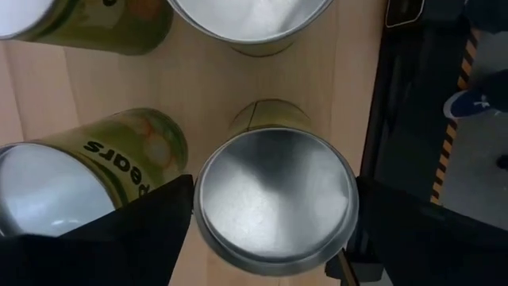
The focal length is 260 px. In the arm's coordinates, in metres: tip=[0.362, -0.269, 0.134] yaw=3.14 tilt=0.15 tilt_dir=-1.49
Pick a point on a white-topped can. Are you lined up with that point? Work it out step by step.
White-topped can: pixel (273, 198)
Spot straight below the gripper: (279, 190)
Gap right in the picture ≈ -0.003 m
Gap up in the picture ≈ -0.001 m
Picture right, in the arm's axes = (cos(yaw), sin(yaw)) = (cos(3.14), sin(3.14)) = (-1.000, 0.002)
Picture up, in the arm's axes = (-sin(yaw), cos(yaw)) = (-0.002, -1.000)
Move = gap right × picture right + gap up × picture up = -0.003 × (-1.000, 0.002) + (-0.001) × (-0.002, -1.000) = (0.003, 0.001) m
Goal = tip + move = (0.362, -0.269) + (0.003, 0.001) = (0.365, -0.268) m
Distance to move = √(0.003² + 0.001²) = 0.003 m
Lined up (within 0.02 m)? 0.003 < 0.02, so yes
